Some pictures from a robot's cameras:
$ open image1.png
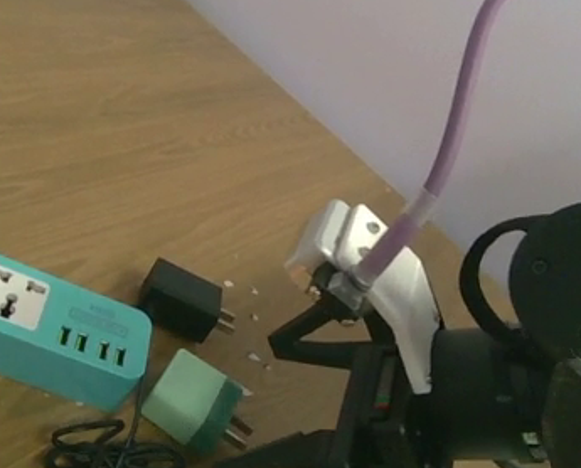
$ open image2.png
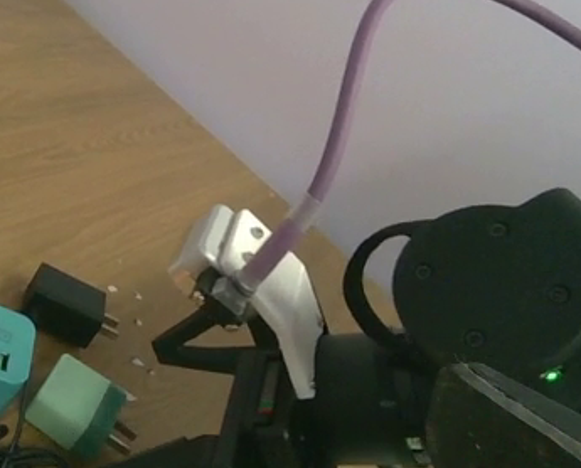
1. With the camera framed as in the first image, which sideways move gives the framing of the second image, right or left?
Right.
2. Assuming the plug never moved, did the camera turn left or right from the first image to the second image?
Right.
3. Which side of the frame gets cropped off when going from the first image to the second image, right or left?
Left.
